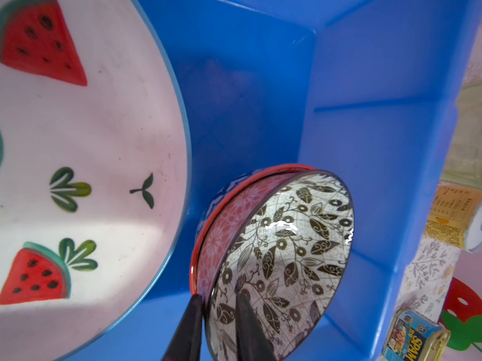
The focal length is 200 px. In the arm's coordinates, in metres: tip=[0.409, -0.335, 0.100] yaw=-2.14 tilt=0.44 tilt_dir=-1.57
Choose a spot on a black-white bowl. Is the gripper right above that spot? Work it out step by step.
Black-white bowl: pixel (290, 237)
Going straight down, the gripper lands at: (218, 306)
Error right in the image ≈ 0.077 m
Error up in the image ≈ 0.000 m
Image right, in the arm's axes = (cos(yaw), sin(yaw)) = (cos(-2.14), sin(-2.14)) = (-0.539, -0.842)
Image up, in the arm's axes = (-sin(yaw), cos(yaw)) = (0.842, -0.539)
Move = error right × image right + error up × image up = 0.077 × (-0.539, -0.842) + 0.000 × (0.842, -0.539) = (-0.042, -0.065) m
New position = tip + move = (0.409, -0.335) + (-0.042, -0.065) = (0.367, -0.400) m
Distance to move = √((-0.042)² + (-0.065)²) = 0.077 m
Lined up (within 0.02 m)? 0.077 ≥ 0.02, so no
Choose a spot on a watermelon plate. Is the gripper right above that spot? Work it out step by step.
Watermelon plate: pixel (64, 140)
Going straight down, the gripper lands at: (218, 306)
Error right in the image ≈ -0.062 m
Error up in the image ≈ 0.071 m
Image right, in the arm's axes = (cos(yaw), sin(yaw)) = (cos(-2.14), sin(-2.14)) = (-0.539, -0.842)
Image up, in the arm's axes = (-sin(yaw), cos(yaw)) = (0.842, -0.539)
Move = error right × image right + error up × image up = -0.062 × (-0.539, -0.842) + 0.071 × (0.842, -0.539) = (0.093, 0.014) m
New position = tip + move = (0.409, -0.335) + (0.093, 0.014) = (0.502, -0.321) m
Distance to move = √(0.093² + 0.014²) = 0.094 m
Lined up (within 0.02 m)? 0.094 ≥ 0.02, so no
